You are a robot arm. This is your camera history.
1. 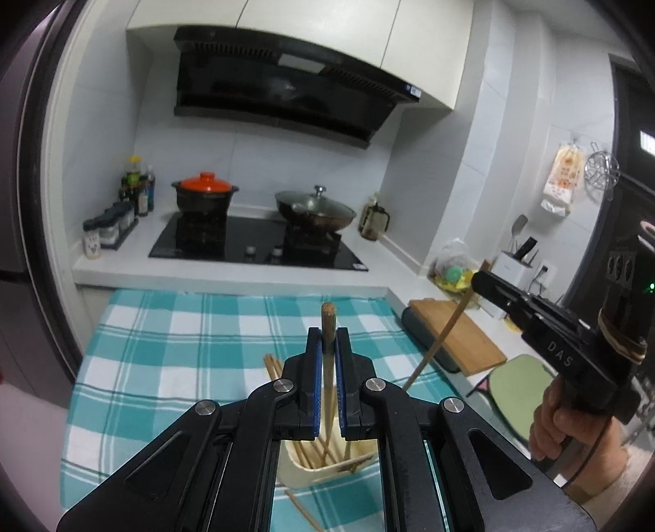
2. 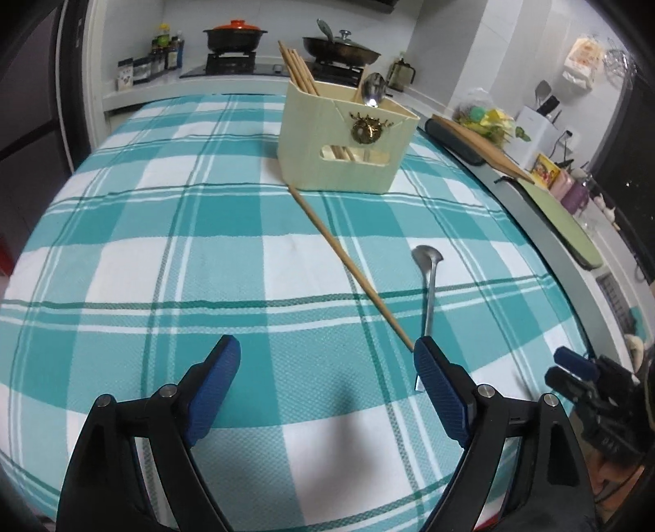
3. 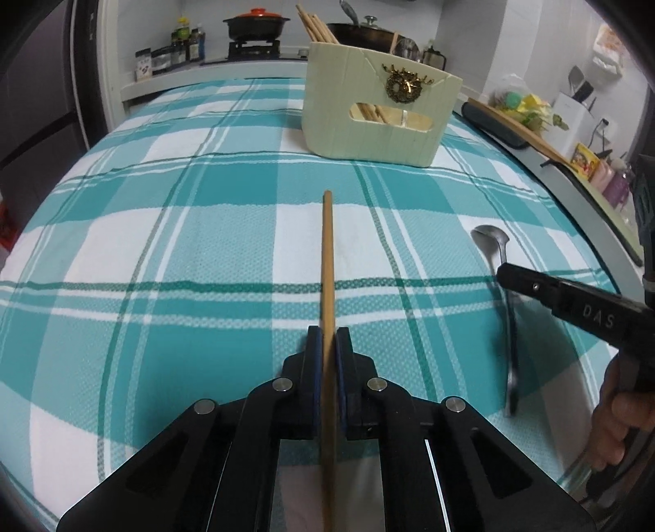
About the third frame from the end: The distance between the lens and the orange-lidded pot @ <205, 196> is 73 centimetres.
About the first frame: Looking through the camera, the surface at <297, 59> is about 61 centimetres away.
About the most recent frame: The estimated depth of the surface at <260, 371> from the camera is 11 centimetres.
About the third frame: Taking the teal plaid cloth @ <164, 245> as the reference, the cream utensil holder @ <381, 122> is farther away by 8 centimetres.
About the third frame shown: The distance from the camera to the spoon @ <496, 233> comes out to 20 centimetres.
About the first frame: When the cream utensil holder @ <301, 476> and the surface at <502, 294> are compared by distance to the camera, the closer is the surface at <502, 294>.
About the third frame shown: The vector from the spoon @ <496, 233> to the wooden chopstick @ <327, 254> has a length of 17 centimetres.
